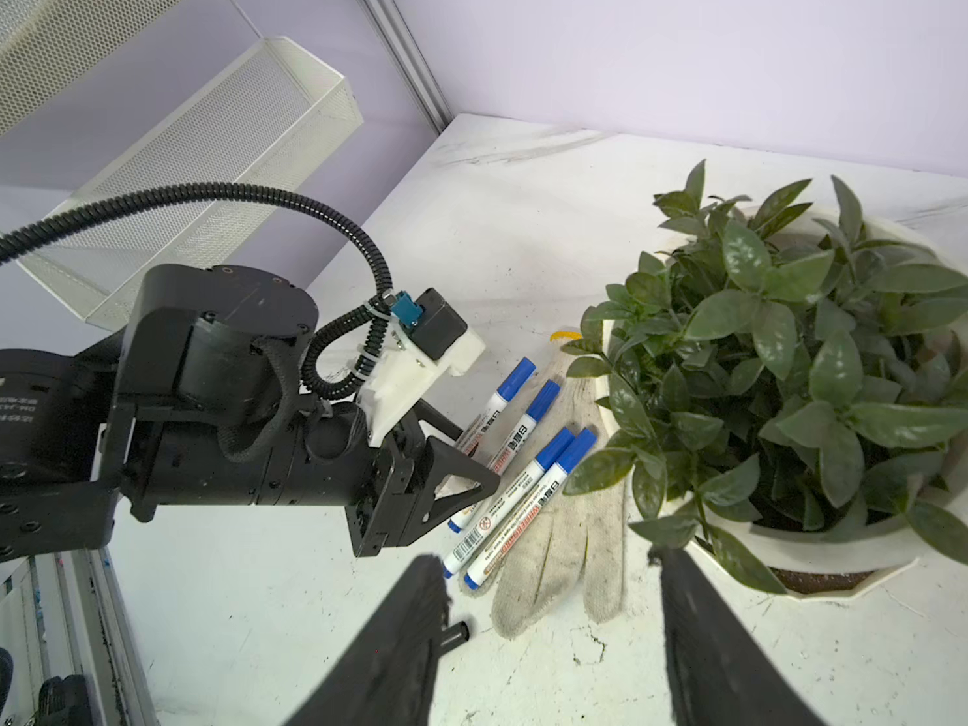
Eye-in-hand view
1. On which side of the gripper's jaws does the loose black pen cap at (458, 635) appear in the photo, left or right?
Left
2. The green plant at (841, 463) doesn't move. Which way, right or left, does the loose black pen cap at (458, 635) need to travel in the image to reach it?
Right
3. In this photo, which way must the green plant at (841, 463) travel vertically to reach the loose black pen cap at (458, 635): up or down?
Down
4. From the camera's point of view, does the loose black pen cap at (458, 635) need to move closer or farther to get to the green plant at (841, 463)?
Closer
